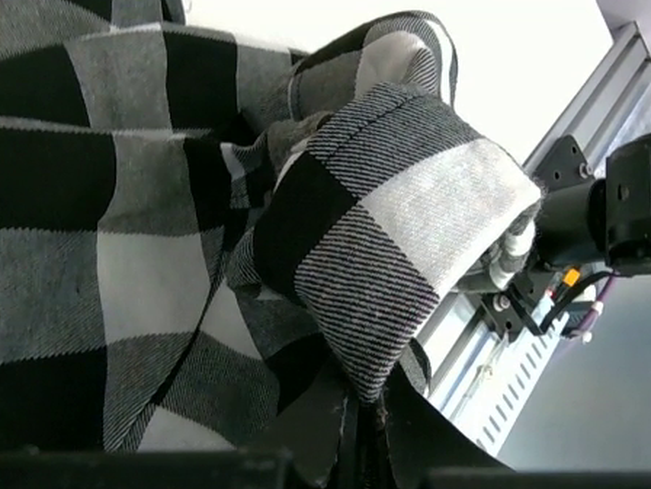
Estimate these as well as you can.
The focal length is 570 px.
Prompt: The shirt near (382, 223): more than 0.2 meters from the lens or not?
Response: nope

